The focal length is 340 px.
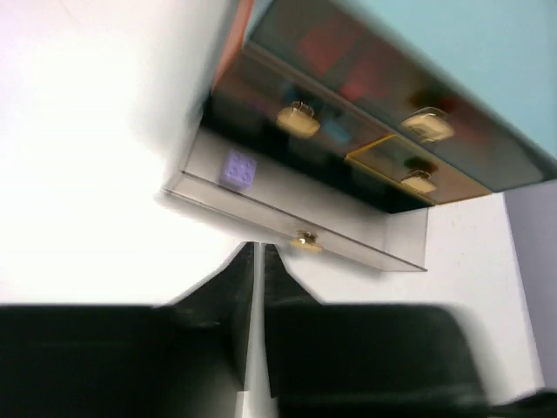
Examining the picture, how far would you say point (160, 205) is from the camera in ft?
1.208

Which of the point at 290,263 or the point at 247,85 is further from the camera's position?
the point at 290,263

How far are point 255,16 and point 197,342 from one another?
0.258 meters

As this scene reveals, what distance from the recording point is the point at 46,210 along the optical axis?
1.039ft

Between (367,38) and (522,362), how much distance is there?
2.226ft

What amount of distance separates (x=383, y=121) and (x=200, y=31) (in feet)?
0.890

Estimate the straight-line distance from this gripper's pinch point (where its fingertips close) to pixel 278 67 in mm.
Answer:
191

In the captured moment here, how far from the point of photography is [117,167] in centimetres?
35.5

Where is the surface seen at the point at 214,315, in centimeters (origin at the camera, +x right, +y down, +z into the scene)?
(-1.2, 2.2, 7.3)

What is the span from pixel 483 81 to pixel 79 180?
38.3 centimetres

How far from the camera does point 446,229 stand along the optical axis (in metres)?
0.598

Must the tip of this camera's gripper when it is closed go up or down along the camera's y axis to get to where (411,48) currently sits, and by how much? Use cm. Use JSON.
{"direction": "up", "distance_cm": 13.6}

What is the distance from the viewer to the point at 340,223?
1.588 feet

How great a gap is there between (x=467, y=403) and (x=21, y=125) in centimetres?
39.9

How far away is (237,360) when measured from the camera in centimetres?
7.0

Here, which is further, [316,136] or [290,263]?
[290,263]

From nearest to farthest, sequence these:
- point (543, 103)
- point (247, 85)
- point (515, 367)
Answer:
point (247, 85), point (543, 103), point (515, 367)

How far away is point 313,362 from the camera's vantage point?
0.102ft

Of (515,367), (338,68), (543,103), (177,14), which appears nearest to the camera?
(338,68)

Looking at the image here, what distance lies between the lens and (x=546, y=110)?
338 millimetres

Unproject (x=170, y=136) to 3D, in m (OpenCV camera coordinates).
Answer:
(-0.116, -0.087, 0.389)

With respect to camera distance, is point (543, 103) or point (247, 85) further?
point (543, 103)

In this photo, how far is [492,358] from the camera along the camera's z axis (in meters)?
0.583

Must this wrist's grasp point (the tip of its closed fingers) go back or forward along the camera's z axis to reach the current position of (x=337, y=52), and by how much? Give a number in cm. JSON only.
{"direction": "forward", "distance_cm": 10.7}

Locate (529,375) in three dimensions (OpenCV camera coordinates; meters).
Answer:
(0.475, 0.301, 0.624)

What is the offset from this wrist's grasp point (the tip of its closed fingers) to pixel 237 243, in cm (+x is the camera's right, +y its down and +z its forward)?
(-3.5, 2.0, 25.3)

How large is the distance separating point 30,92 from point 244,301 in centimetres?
36.2
